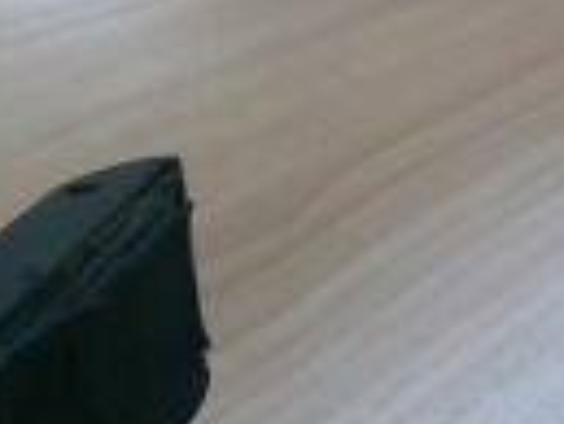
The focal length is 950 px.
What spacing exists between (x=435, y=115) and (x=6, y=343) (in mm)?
198

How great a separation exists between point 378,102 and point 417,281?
2.34 inches

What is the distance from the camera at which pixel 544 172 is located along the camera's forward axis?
0.244m

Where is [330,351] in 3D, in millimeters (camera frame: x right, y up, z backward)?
(12, -32, -219)

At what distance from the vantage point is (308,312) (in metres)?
0.225

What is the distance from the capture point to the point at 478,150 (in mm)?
250

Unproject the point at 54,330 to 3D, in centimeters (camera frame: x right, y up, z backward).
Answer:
(-1.6, -0.9, -7.8)

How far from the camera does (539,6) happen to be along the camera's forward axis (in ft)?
0.930

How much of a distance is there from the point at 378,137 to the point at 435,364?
0.069 m

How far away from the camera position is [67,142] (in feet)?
0.860

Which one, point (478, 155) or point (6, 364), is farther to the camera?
point (478, 155)

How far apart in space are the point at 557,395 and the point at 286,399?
60 millimetres

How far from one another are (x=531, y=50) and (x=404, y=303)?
95 millimetres

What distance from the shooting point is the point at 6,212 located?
25.0 cm

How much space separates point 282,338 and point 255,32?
101 mm

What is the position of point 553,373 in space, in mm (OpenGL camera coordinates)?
(62, -37, -210)

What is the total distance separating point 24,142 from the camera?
0.863 feet

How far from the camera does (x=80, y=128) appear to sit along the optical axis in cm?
26.4

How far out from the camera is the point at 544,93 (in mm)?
261
